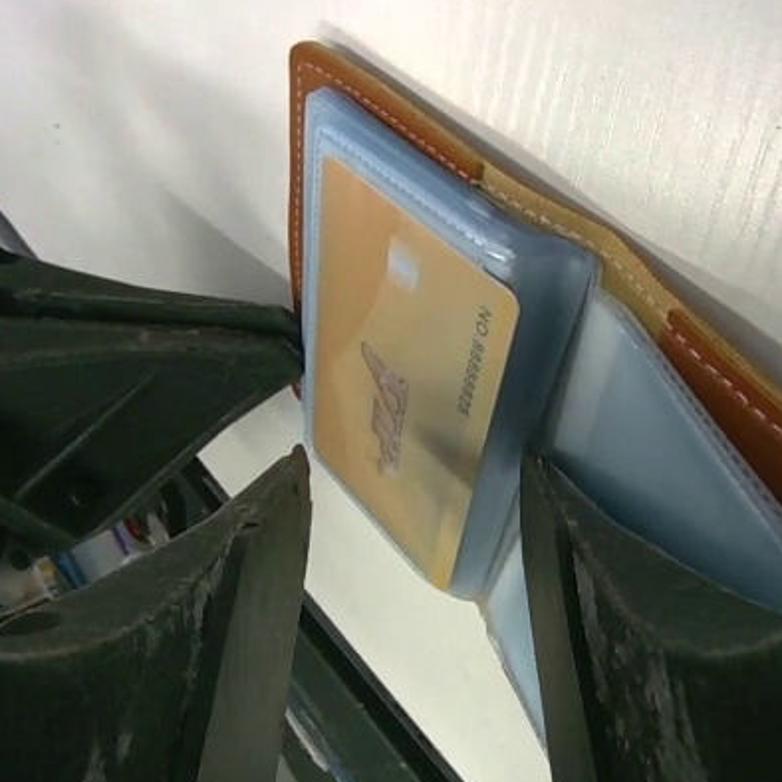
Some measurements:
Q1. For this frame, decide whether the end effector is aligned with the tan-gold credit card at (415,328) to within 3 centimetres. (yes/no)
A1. yes

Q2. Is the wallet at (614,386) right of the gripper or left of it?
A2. right

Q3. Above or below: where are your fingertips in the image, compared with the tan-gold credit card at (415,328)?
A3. below

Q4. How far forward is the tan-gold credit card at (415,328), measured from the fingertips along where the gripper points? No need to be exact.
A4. approx. 2 centimetres

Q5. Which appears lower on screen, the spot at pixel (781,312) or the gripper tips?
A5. the gripper tips

